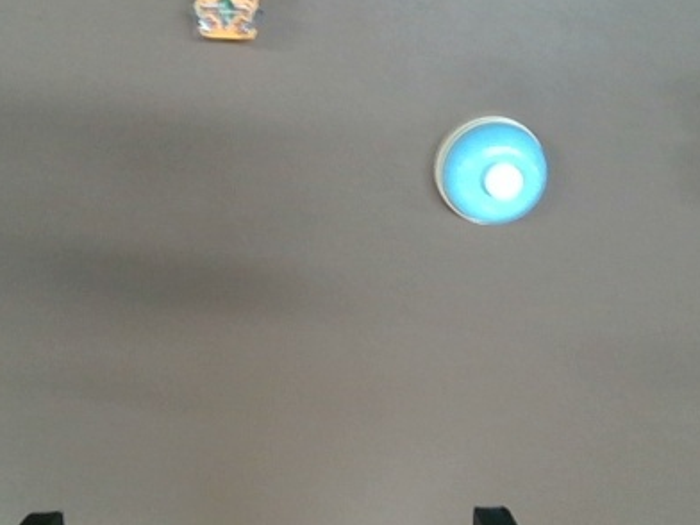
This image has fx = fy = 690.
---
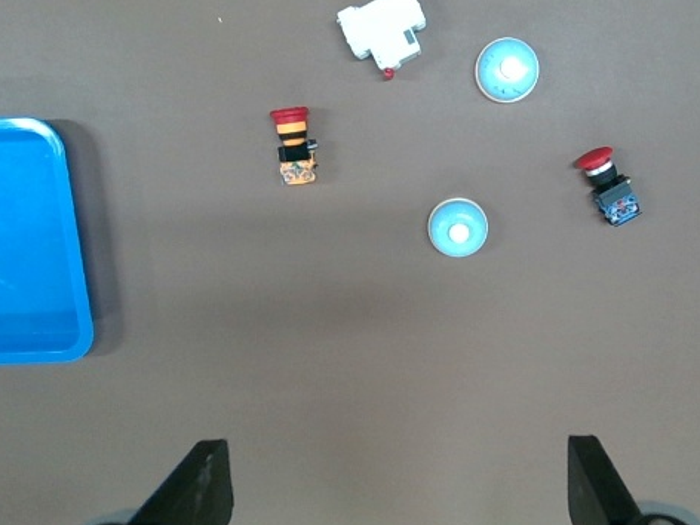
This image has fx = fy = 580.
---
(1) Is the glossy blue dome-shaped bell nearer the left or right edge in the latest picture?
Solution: Right.
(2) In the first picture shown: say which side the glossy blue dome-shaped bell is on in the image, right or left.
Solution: Right.
